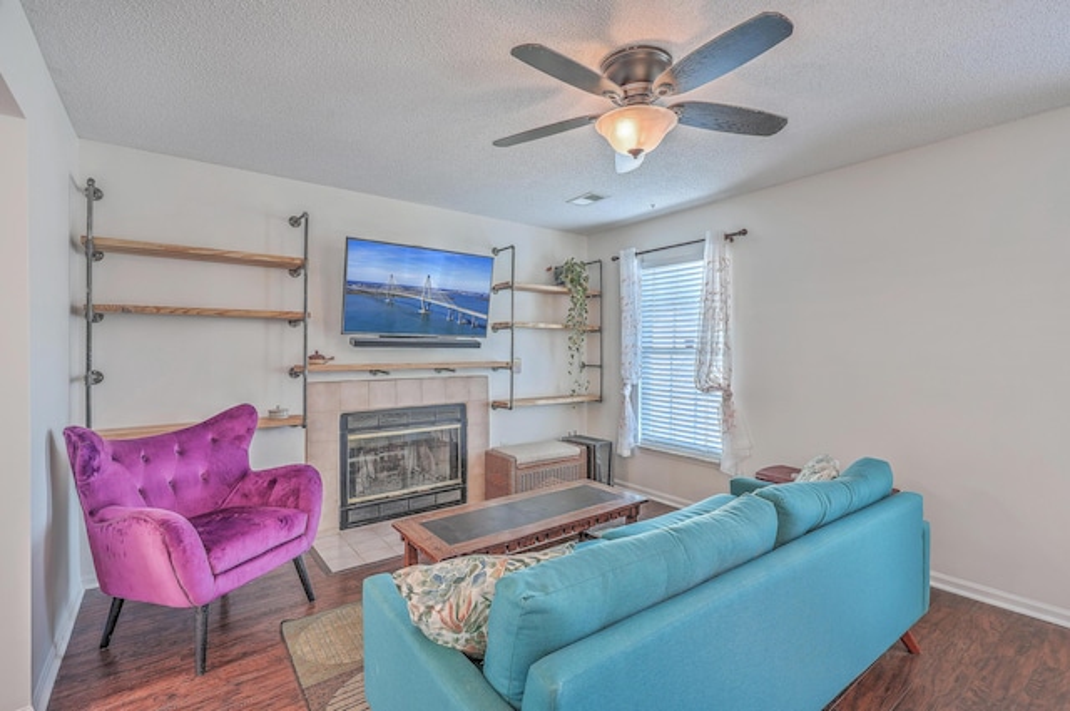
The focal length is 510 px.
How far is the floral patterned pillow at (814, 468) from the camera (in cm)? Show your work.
Edge pixels: (796, 475), (840, 471)
True span ≈ 19.1 cm
Span in the image = √((840 - 796)² + (475 - 471)²) = 44 px
Depth = focal length · true span / span in the image = 510 · 19.1 / 44 = 221.4 cm
